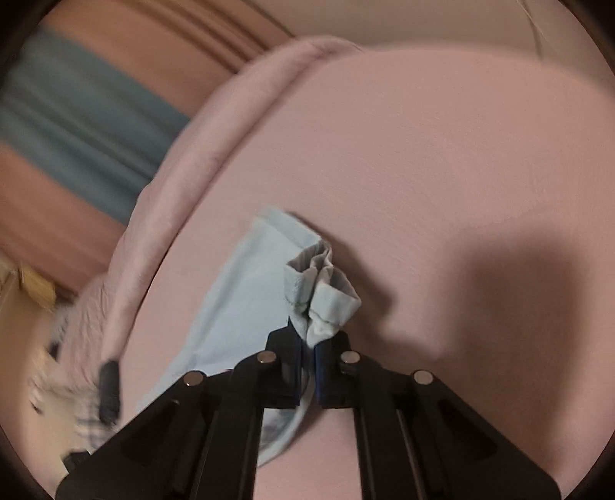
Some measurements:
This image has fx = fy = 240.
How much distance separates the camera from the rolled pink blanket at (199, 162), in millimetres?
About 454 millimetres.
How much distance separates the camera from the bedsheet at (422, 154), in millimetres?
About 159 millimetres.
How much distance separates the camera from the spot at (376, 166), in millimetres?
About 187 millimetres.
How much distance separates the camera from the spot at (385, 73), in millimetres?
About 235 millimetres.
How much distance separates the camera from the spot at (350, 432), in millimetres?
About 113 millimetres.
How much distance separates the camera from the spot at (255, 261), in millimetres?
About 215 millimetres.
